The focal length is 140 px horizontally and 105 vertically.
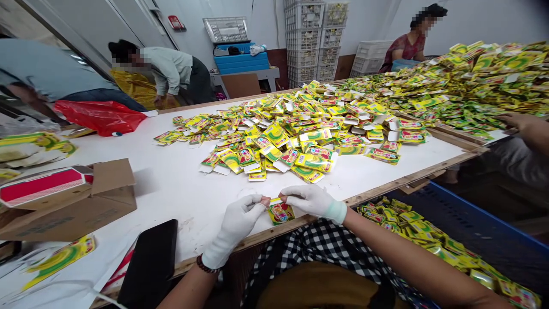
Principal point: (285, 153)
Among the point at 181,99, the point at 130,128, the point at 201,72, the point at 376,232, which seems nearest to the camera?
the point at 376,232

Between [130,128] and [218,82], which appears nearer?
[130,128]

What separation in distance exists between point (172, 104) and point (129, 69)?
513mm

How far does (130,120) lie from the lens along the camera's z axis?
0.830 meters

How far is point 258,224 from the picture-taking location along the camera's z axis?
339 millimetres

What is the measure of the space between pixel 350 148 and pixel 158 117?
4.015 ft

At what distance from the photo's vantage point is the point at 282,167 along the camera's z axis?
0.445 metres

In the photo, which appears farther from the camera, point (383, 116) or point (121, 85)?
point (121, 85)

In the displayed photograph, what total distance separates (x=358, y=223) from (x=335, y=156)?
295 millimetres

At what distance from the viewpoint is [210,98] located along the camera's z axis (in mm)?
1814

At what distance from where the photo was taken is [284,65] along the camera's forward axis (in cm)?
262.8

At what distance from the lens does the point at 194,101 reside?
6.007ft

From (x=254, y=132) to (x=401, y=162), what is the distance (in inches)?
22.80

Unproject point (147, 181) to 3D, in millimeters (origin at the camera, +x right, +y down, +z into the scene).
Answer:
(-502, 135, 498)

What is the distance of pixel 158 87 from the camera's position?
1.695 metres

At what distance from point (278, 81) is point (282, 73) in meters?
0.222

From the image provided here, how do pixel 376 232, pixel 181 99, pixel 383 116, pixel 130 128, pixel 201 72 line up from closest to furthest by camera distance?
pixel 376 232
pixel 383 116
pixel 130 128
pixel 201 72
pixel 181 99

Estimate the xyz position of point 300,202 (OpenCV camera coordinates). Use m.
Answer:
(0.032, 0.130, 0.273)

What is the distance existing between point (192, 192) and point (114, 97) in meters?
1.299

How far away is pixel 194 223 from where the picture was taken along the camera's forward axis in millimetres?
361

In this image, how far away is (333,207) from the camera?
0.865 feet

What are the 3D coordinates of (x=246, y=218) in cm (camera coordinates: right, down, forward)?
(-7.1, 16.1, 25.4)

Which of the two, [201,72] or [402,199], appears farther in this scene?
[201,72]
